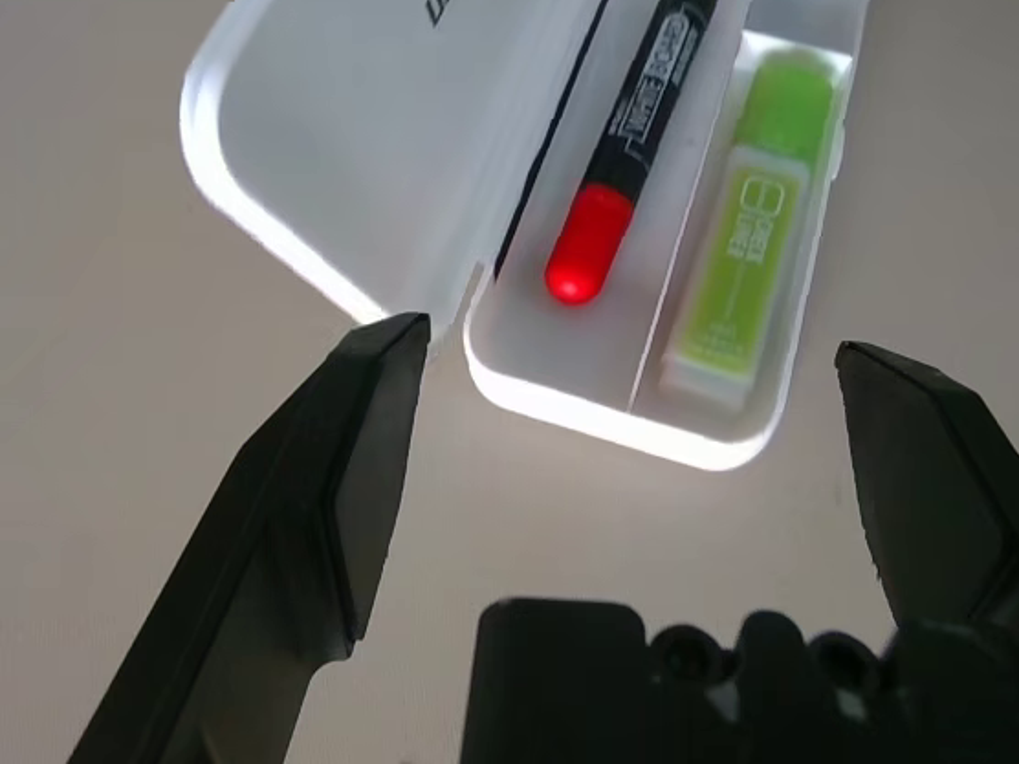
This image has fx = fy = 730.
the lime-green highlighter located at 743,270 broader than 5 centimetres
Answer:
no
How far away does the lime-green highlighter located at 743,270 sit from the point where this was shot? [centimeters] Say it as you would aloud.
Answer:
twenty centimetres
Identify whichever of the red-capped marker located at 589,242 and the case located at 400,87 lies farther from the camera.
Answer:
the red-capped marker
